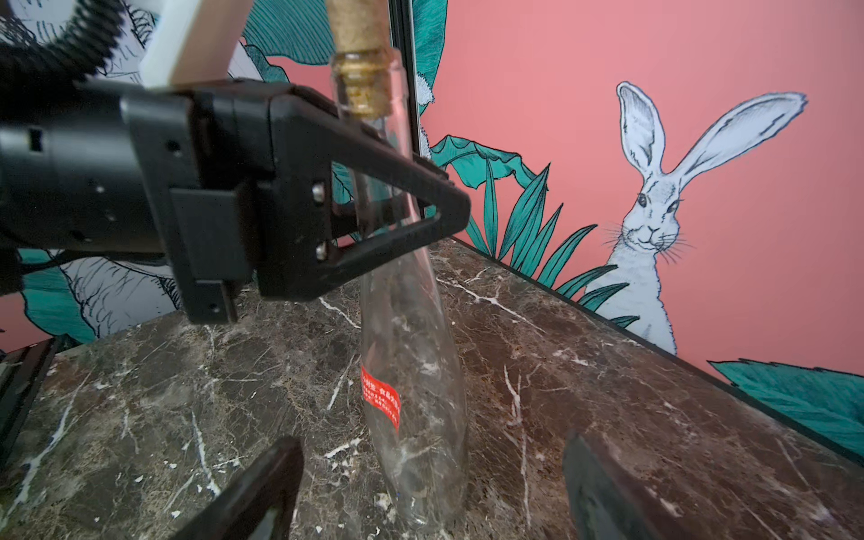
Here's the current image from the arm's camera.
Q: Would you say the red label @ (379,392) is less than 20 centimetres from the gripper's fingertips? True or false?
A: true
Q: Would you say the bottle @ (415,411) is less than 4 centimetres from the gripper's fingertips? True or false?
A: false
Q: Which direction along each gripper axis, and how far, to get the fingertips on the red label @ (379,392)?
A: left by 2.9 centimetres / down by 4.5 centimetres / forward by 6.5 centimetres
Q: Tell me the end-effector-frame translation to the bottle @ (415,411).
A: left by 0.8 centimetres / down by 6.0 centimetres / forward by 6.6 centimetres
